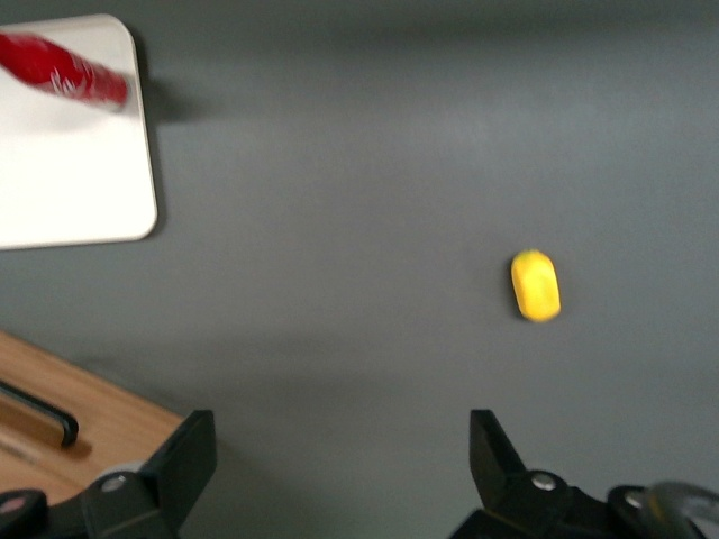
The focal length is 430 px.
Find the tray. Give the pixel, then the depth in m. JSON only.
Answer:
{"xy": [66, 181], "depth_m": 0.556}

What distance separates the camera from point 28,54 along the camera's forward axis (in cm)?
40.6

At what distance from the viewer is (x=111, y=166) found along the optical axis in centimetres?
54.8

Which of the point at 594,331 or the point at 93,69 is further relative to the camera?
the point at 594,331

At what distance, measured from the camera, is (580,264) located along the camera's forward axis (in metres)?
0.519

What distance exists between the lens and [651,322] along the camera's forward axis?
1.713ft

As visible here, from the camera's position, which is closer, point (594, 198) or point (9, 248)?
point (594, 198)

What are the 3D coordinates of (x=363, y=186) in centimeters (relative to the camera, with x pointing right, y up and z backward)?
(-0.2, 10.1, -52.5)

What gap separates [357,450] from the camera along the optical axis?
0.579 metres

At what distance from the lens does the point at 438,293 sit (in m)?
0.538

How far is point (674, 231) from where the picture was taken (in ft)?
1.655

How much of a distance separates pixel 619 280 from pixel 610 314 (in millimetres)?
44

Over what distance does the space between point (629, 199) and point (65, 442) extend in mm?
690

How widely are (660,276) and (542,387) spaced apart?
19.4cm

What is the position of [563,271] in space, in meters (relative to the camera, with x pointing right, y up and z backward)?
(0.240, -0.001, -0.521)

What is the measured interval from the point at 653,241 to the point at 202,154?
555 mm

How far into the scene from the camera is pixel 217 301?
1.848 ft

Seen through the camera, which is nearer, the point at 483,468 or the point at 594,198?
the point at 483,468
